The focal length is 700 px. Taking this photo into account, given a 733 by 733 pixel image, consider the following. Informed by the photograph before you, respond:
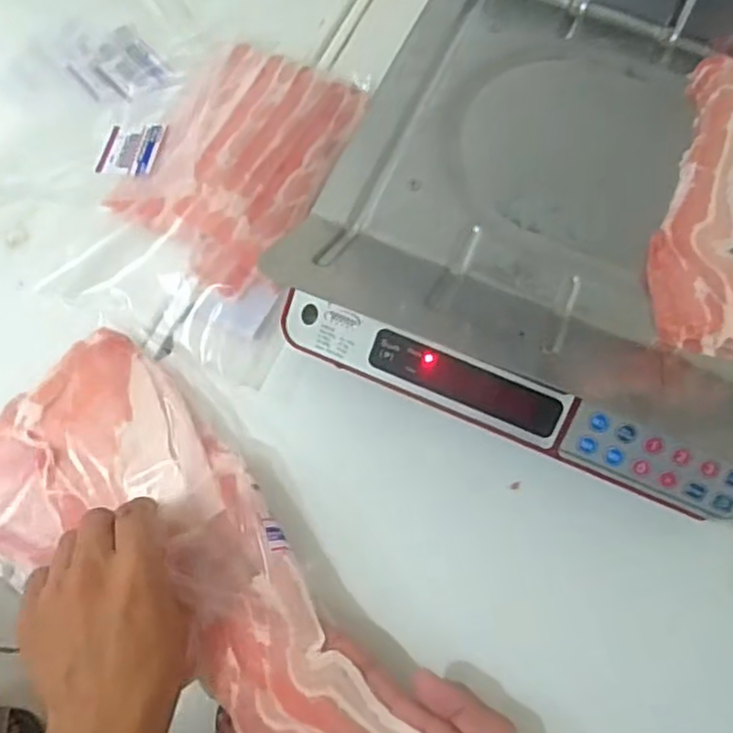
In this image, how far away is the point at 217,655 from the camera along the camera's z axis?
1.378ft

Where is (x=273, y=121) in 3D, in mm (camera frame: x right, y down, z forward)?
(-75, -199, 576)

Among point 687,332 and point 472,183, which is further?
point 472,183

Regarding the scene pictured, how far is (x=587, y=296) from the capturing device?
441mm

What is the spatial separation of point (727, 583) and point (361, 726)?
0.269 m

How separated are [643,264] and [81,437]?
394 millimetres

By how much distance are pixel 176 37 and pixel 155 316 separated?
269 mm

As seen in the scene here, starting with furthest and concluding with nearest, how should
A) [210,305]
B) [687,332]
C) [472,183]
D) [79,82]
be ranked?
[79,82] > [210,305] > [472,183] > [687,332]

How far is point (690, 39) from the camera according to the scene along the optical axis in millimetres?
507

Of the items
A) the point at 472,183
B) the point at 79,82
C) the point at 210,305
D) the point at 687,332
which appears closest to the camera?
the point at 687,332

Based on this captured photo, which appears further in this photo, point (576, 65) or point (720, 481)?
point (576, 65)

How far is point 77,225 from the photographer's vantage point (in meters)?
0.565

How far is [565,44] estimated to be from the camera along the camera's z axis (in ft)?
1.693

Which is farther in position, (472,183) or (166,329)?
(166,329)

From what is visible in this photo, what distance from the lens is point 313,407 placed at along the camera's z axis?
0.530 m

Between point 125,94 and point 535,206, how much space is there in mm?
371

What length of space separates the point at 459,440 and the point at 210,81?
365mm

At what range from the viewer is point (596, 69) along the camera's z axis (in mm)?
510

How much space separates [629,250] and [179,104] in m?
0.383

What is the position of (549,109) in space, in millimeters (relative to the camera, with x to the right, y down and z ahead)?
(132, -184, 499)

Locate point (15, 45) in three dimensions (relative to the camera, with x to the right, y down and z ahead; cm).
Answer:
(-30.9, -28.3, 63.6)

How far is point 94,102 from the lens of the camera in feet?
1.985

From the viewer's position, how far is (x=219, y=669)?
41.7 cm
